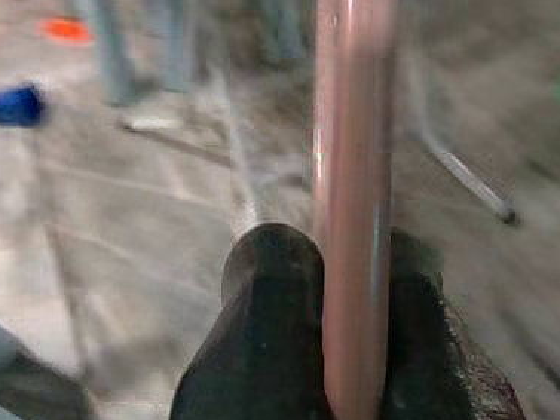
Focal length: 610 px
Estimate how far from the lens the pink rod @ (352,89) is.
roughly 6.5 cm

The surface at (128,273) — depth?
roughly 104.4 cm

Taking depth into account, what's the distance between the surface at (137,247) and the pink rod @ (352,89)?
roughly 105.3 cm

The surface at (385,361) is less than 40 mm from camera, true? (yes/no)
no

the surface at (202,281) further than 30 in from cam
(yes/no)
yes

